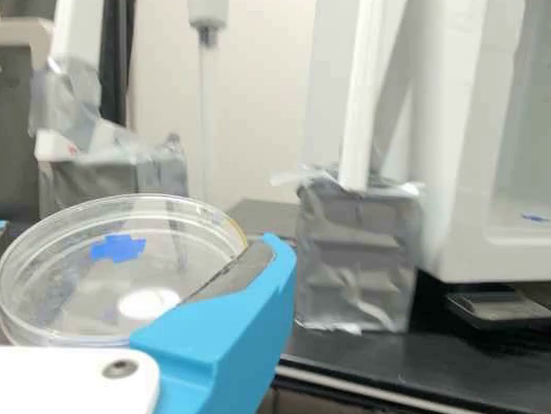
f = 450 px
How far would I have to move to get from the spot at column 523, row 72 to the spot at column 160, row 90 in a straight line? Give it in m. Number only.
0.935
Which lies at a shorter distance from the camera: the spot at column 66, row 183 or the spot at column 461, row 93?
spot at column 461, row 93
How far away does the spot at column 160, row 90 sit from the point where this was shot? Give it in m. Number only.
1.276
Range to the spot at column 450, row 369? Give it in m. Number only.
0.317
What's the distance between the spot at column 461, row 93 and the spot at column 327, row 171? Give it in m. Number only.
0.112
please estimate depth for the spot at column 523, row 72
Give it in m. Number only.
0.630
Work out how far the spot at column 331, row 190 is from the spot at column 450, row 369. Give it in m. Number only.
0.147
